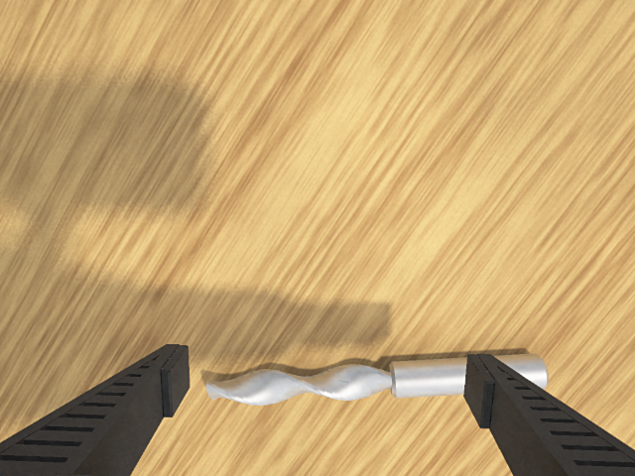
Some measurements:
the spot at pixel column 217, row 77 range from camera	148 mm
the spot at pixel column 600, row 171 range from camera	149 mm
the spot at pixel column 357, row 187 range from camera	153 mm
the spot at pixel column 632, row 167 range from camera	149 mm
